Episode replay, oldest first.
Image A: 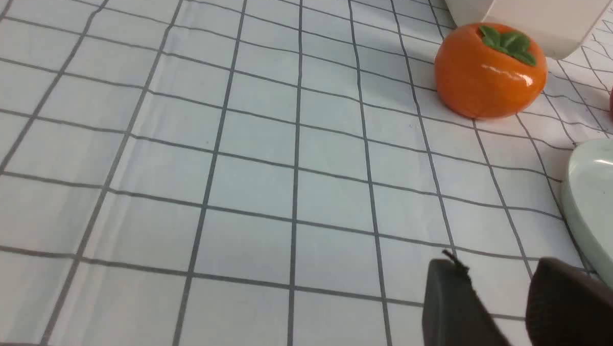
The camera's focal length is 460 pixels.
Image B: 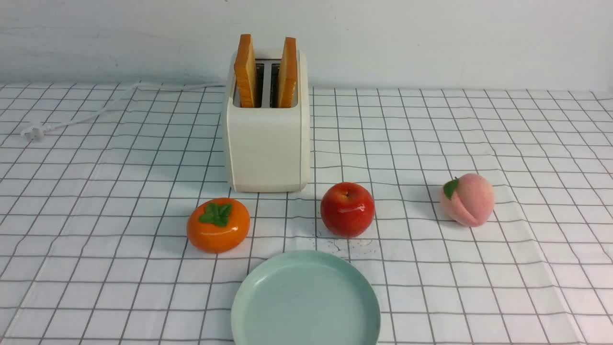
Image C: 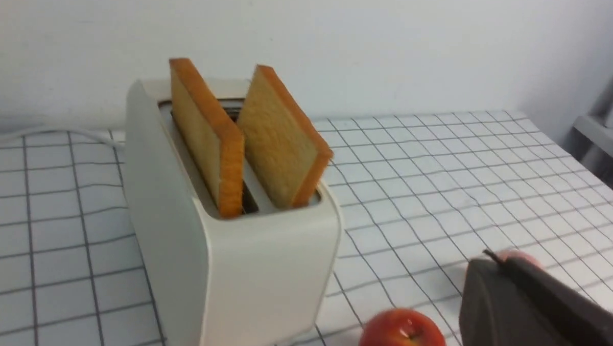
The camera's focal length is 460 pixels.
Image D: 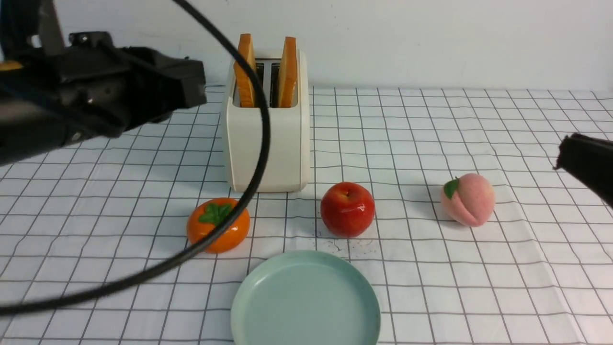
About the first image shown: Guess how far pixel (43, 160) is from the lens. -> about 22.1 centimetres
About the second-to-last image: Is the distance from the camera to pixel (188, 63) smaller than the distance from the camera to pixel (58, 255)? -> yes
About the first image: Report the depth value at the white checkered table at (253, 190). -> about 23.9 centimetres
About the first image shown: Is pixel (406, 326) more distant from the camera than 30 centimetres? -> no
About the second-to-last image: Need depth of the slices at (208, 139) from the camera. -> about 31.2 centimetres
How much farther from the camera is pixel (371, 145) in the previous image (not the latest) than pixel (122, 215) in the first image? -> 52.8 centimetres
